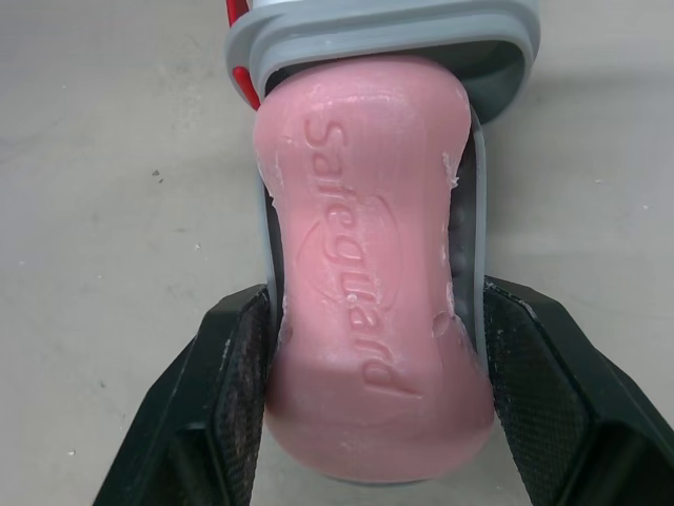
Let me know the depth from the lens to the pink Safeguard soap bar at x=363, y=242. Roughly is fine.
~77 mm
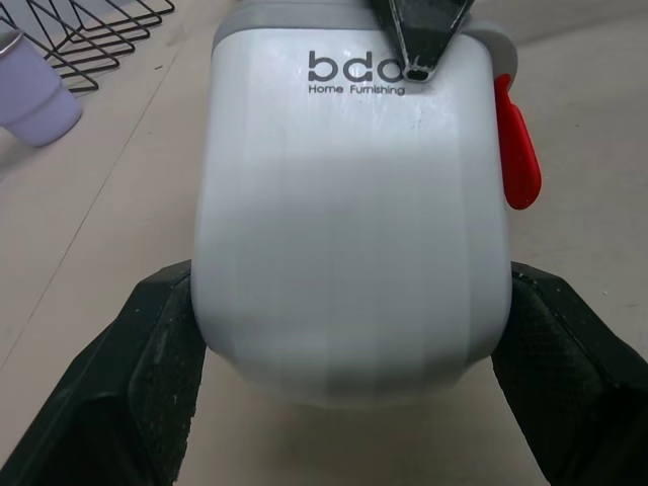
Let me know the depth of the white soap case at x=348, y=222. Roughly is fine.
~71 mm
